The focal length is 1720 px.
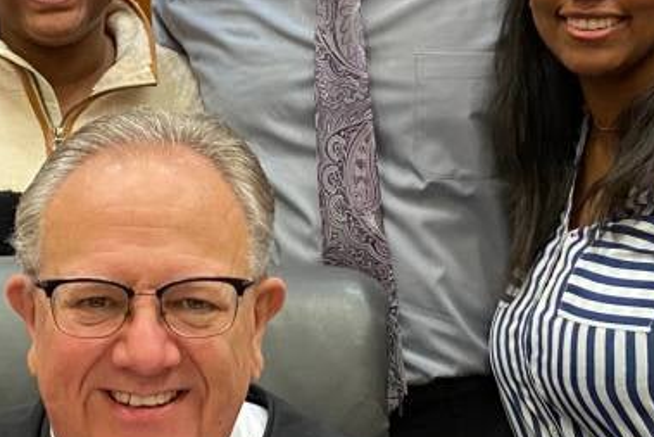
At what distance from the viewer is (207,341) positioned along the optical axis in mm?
1506

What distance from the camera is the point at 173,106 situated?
2.36 meters

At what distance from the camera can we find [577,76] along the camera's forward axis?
2177 millimetres

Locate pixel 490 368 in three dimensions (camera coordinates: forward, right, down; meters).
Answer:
(2.27, 0.21, 0.19)

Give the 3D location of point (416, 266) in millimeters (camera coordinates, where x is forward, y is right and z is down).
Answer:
(2313, 119, 64)

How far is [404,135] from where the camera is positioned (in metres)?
2.33

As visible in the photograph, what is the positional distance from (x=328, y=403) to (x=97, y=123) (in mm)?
400

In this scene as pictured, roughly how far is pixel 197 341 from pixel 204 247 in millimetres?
84

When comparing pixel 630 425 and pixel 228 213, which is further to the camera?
pixel 630 425

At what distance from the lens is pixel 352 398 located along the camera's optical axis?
180 centimetres

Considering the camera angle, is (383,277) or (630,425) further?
(383,277)

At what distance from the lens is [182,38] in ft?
8.18

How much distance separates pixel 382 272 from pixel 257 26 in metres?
0.39

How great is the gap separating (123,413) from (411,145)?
36.1 inches

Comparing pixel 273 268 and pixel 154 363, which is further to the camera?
pixel 273 268

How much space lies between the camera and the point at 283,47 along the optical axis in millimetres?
2379

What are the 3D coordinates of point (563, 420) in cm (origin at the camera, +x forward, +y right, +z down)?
(202, 27, 23)

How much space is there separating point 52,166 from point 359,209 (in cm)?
78

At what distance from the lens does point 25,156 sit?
2.22 m

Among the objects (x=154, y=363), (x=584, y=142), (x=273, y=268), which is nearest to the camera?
(x=154, y=363)

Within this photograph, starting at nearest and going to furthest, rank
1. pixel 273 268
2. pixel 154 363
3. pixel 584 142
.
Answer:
pixel 154 363, pixel 273 268, pixel 584 142

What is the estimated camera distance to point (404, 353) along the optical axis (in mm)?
2313

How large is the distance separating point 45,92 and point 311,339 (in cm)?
65
